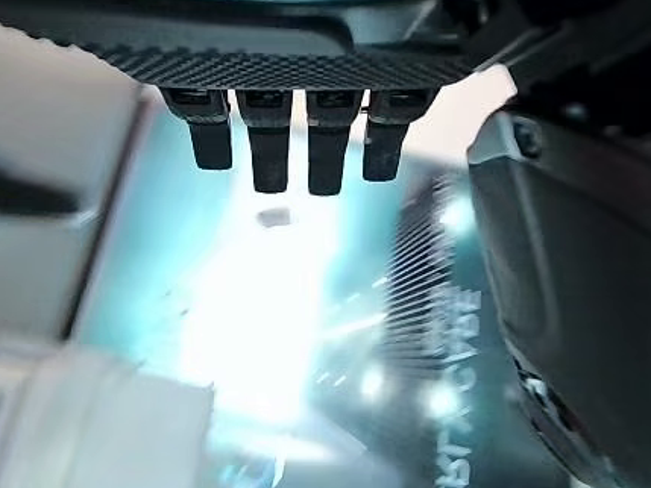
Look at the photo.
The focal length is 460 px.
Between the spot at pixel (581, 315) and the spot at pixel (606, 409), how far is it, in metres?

0.016 m

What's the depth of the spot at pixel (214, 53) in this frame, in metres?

0.066 m

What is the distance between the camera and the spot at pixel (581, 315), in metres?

0.068 m

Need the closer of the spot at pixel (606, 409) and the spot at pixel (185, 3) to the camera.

the spot at pixel (185, 3)

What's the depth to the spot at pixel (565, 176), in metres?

0.061 m

